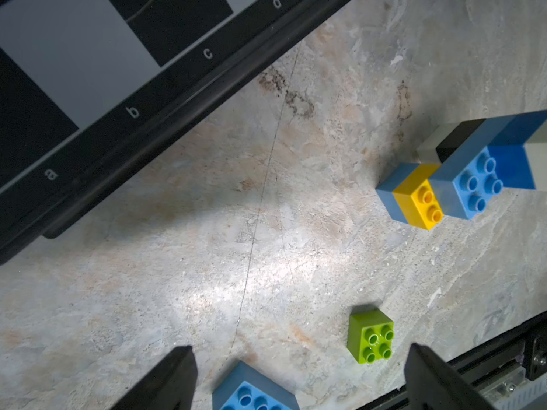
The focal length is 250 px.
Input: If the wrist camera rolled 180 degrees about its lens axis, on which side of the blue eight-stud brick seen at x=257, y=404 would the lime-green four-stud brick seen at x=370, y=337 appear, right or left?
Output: Left.
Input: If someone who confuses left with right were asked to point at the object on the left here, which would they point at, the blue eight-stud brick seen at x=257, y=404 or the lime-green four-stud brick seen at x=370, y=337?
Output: The lime-green four-stud brick.
